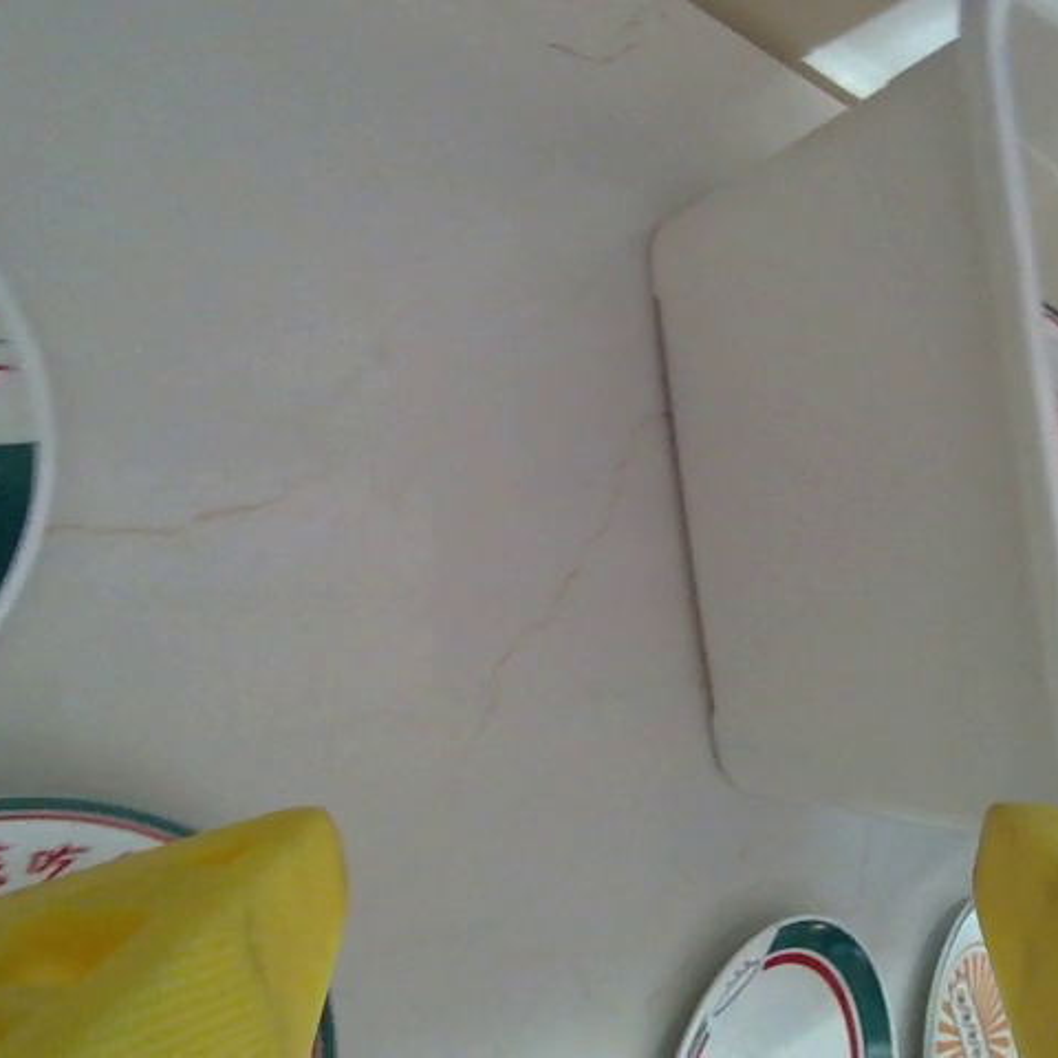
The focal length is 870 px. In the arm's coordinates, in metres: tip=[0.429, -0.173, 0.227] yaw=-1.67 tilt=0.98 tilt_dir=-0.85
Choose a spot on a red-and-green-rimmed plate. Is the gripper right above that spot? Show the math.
Red-and-green-rimmed plate: pixel (5, 843)
Where the gripper would land: (124, 766)
Gap right in the picture ≈ -0.027 m
Gap up in the picture ≈ -0.016 m
Picture right, in the arm's axes = (cos(yaw), sin(yaw)) = (cos(-1.67), sin(-1.67)) = (-0.099, -0.995)
Picture up, in the arm's axes = (-sin(yaw), cos(yaw)) = (0.995, -0.099)
Move = gap right · picture right + gap up · picture up = -0.027 · (-0.099, -0.995) + (-0.016) · (0.995, -0.099) = (-0.013, 0.028) m
New position = tip + move = (0.429, -0.173) + (-0.013, 0.028) = (0.416, -0.145) m
Distance to move = √((-0.013)² + 0.028²) = 0.031 m
Lined up (within 0.02 m)? 0.031 ≥ 0.02, so no
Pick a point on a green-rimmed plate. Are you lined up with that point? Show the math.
Green-rimmed plate: pixel (799, 992)
Where the gripper would land: (124, 766)
Gap right in the picture ≈ 0.304 m
Gap up in the picture ≈ -0.123 m
Picture right, in the arm's axes = (cos(yaw), sin(yaw)) = (cos(-1.67), sin(-1.67)) = (-0.099, -0.995)
Picture up, in the arm's axes = (-sin(yaw), cos(yaw)) = (0.995, -0.099)
Move = gap right · picture right + gap up · picture up = 0.304 · (-0.099, -0.995) + (-0.123) · (0.995, -0.099) = (-0.152, -0.290) m
New position = tip + move = (0.429, -0.173) + (-0.152, -0.290) = (0.277, -0.463) m
Distance to move = √((-0.152)² + (-0.290)²) = 0.327 m
Lined up (within 0.02 m)? 0.327 ≥ 0.02, so no
